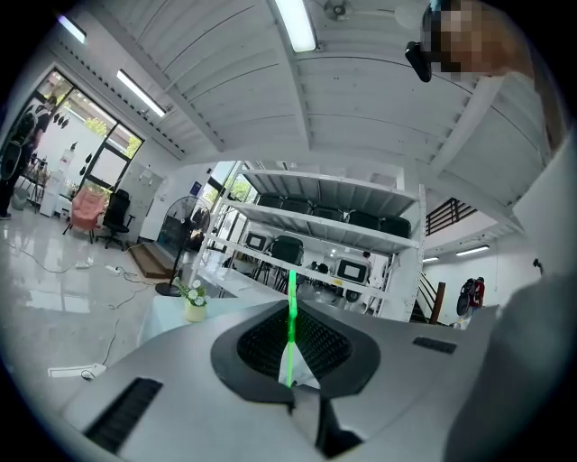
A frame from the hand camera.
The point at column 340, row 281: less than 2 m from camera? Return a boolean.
true

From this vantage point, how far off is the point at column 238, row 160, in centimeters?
~254.5 cm

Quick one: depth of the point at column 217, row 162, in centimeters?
~458.2 cm

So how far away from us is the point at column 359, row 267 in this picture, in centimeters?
~106.2 cm

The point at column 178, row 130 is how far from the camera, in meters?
~2.290 m

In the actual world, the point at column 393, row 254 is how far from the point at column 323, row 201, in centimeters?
~106.1 cm

